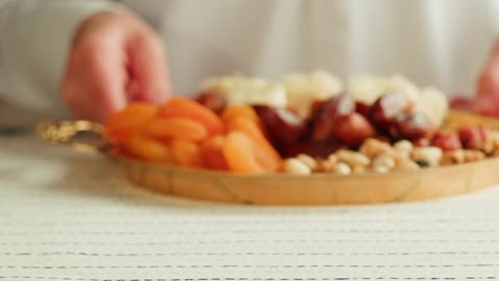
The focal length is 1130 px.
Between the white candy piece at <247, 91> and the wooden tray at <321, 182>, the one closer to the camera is the wooden tray.
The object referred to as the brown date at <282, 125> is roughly 42 mm long.
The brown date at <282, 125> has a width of 25 mm.
